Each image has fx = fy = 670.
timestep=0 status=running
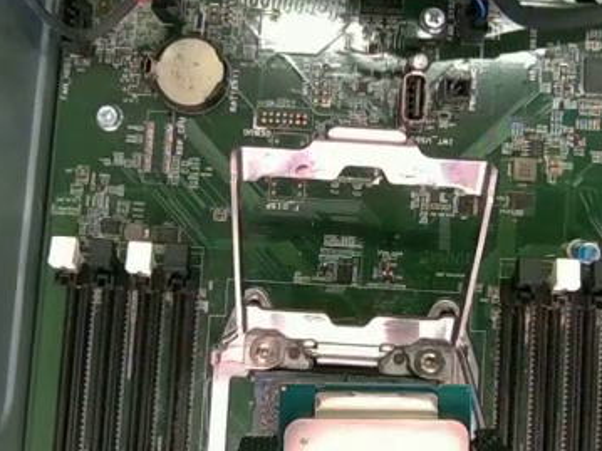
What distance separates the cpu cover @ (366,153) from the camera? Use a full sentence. Looking through the camera, the cpu cover @ (366,153) is about 14.8cm away.
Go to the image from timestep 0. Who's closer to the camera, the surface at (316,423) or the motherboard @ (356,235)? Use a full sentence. Of the surface at (316,423) and the motherboard @ (356,235), nearest the camera position is the surface at (316,423).
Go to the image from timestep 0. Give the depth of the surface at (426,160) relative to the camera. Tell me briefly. The surface at (426,160) sits 14.8cm from the camera.
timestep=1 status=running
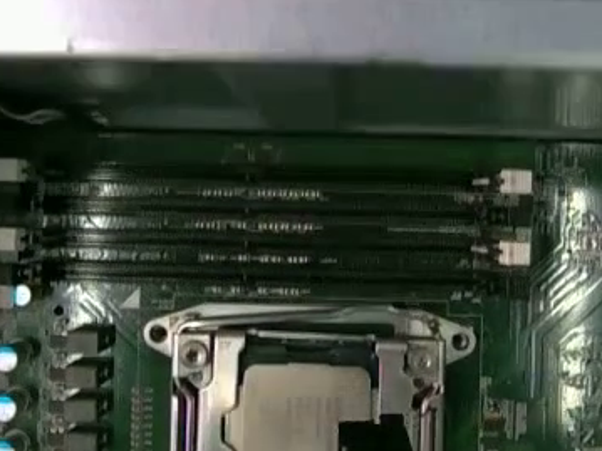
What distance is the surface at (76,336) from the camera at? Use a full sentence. Along the camera's viewing axis, the surface at (76,336) is 20.7cm out.
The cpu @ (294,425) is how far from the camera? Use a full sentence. The estimated depth of the cpu @ (294,425) from the camera is 20.3cm.
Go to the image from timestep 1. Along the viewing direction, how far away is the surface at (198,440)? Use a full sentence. The distance from the camera to the surface at (198,440) is 20.7cm.
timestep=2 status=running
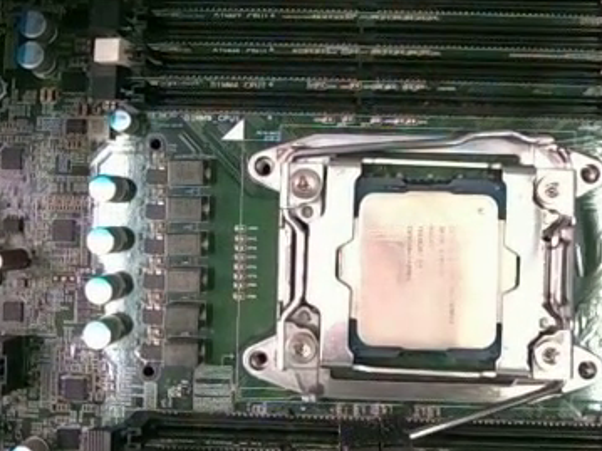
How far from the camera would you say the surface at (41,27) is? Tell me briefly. The depth of the surface at (41,27) is 19.0cm.
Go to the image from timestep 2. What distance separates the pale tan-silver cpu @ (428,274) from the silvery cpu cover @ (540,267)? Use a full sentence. The 3D distance between the pale tan-silver cpu @ (428,274) and the silvery cpu cover @ (540,267) comes to 3.2cm.
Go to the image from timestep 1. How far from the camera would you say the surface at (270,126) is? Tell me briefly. The scene depth at the surface at (270,126) is 19.5cm.
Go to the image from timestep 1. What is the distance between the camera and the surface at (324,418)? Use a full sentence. The distance from the camera to the surface at (324,418) is 20.2cm.
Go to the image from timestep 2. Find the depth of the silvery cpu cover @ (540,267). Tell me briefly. The depth of the silvery cpu cover @ (540,267) is 18.2cm.
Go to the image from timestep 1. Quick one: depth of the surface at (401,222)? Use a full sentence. The estimated depth of the surface at (401,222) from the camera is 20.5cm.
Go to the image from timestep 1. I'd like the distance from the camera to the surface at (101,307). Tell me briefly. The surface at (101,307) appears at a camera distance of 21.3cm.
